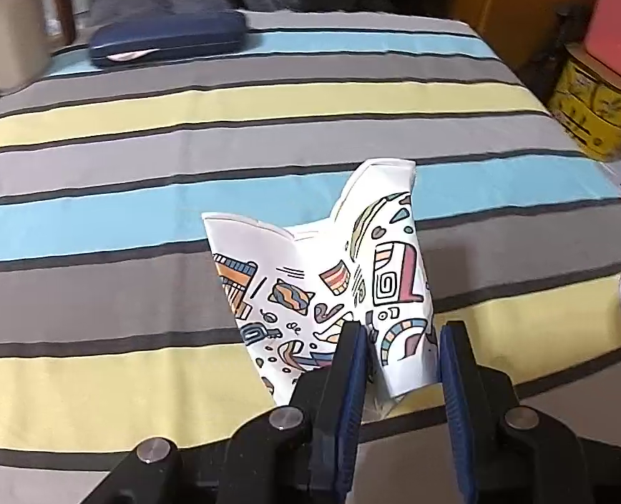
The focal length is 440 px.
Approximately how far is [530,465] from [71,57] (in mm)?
453

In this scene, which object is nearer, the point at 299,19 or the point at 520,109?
the point at 520,109

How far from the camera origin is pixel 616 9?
552 mm

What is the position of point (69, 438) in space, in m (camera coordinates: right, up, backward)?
(-0.105, -0.078, -0.153)

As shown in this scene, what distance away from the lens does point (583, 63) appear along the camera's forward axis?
0.647 m

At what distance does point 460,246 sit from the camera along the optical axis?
8.76 inches

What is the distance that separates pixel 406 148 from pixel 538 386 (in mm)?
171

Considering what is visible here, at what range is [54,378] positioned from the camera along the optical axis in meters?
0.169

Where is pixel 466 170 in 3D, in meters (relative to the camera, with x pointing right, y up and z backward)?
(0.098, 0.052, -0.262)

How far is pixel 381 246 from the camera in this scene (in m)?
0.131

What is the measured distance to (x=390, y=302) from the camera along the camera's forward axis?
12.1cm

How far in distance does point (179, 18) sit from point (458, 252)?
0.315 metres

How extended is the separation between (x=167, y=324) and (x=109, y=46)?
268mm

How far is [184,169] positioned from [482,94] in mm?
241

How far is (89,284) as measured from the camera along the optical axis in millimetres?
201

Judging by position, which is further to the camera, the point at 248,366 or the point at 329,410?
the point at 248,366

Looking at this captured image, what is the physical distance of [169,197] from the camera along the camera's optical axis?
0.240 metres

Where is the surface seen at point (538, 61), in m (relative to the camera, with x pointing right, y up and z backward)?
(0.432, 0.373, -0.713)

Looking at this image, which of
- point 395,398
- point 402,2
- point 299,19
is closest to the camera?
point 395,398

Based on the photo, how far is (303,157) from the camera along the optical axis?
0.265 m

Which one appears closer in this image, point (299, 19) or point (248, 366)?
point (248, 366)

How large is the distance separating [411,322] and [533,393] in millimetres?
97

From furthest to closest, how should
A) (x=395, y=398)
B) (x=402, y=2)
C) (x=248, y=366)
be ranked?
(x=402, y=2) > (x=248, y=366) > (x=395, y=398)
